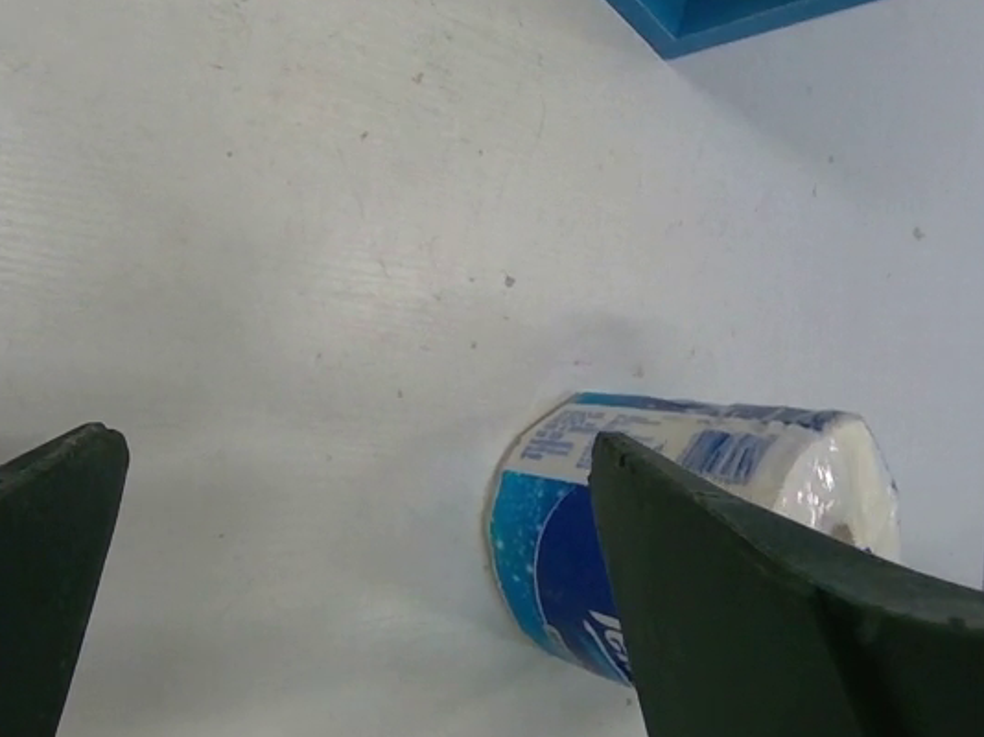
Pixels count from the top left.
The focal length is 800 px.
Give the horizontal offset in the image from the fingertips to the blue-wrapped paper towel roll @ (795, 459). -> right by 13.0 cm
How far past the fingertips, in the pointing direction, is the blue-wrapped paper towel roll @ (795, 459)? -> around 4.8 cm
